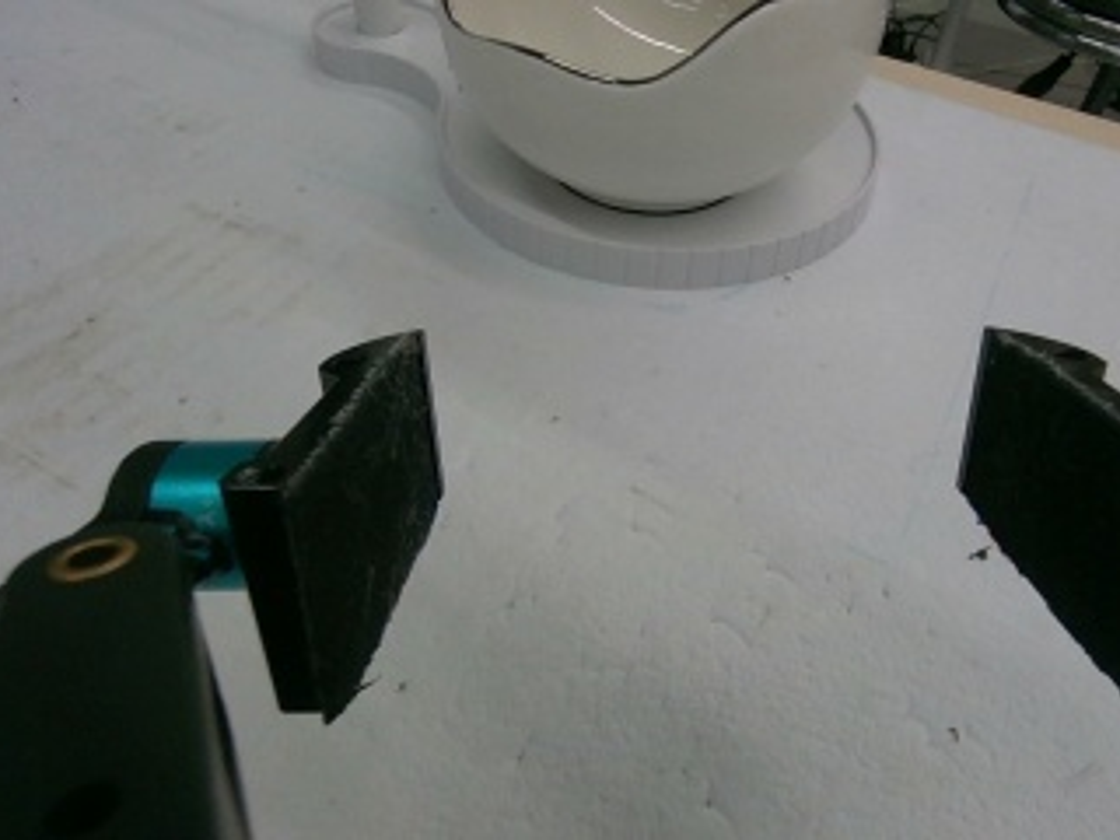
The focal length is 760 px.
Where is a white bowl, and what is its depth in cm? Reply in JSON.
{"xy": [663, 99], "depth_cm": 19.2}
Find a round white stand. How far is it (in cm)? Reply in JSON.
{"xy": [761, 236], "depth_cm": 24.7}
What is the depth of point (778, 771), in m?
0.150
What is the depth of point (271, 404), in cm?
20.5
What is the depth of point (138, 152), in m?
0.283
